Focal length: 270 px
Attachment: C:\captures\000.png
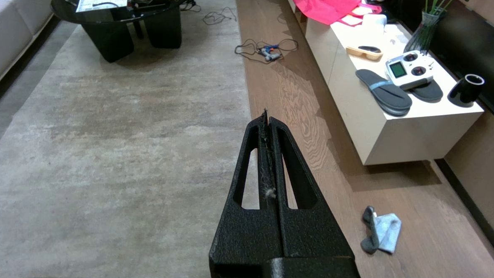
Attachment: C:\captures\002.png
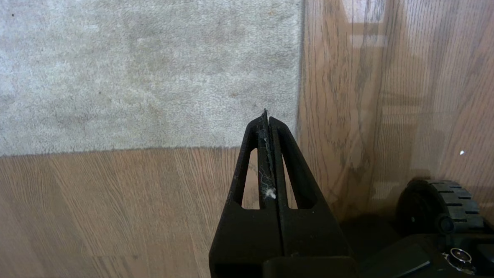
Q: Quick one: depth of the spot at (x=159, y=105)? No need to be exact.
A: 0.5 m
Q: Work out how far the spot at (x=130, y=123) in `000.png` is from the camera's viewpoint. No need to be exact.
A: 1.5 m
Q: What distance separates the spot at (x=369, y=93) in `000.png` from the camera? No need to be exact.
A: 1.1 m
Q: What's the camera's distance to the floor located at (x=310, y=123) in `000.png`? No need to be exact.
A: 1.5 m
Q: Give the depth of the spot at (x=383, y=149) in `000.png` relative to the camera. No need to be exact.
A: 1.1 m
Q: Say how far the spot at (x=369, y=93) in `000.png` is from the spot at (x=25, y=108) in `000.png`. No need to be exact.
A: 1.9 m
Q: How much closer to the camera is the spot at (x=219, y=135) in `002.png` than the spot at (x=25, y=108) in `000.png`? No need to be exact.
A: 1.2 m
